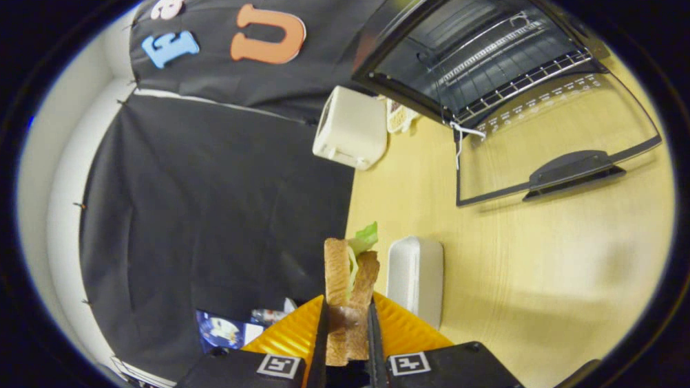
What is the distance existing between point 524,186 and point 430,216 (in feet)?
0.546

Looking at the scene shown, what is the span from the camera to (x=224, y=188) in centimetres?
87.3

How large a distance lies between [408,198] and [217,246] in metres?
0.828

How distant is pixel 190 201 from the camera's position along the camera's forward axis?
2.687 feet

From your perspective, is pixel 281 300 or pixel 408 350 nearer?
pixel 408 350

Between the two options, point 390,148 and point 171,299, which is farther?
point 171,299

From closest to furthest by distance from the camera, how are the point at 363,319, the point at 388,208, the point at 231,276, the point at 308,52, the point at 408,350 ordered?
the point at 408,350
the point at 363,319
the point at 388,208
the point at 308,52
the point at 231,276

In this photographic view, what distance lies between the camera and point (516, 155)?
0.653ft

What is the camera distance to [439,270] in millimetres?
242

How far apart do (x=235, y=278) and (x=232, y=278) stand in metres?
0.013

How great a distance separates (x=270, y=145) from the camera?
3.058ft

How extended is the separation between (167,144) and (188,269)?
2.218 feet

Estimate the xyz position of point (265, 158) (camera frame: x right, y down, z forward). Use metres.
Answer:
(-0.343, -0.181, 0.927)

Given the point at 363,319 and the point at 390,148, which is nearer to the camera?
the point at 363,319

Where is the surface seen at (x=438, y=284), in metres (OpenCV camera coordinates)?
(0.112, 0.122, 0.232)

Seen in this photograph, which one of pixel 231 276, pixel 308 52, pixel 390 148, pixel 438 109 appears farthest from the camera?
pixel 231 276

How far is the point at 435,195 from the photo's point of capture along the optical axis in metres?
0.320

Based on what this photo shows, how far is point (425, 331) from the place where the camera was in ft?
0.266

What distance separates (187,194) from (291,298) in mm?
711

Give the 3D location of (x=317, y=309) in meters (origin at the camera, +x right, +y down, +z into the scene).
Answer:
(-0.016, 0.075, 0.112)

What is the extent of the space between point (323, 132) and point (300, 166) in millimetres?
518

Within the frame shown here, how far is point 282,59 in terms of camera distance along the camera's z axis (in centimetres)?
65.5

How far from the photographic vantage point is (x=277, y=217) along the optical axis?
36.40 inches
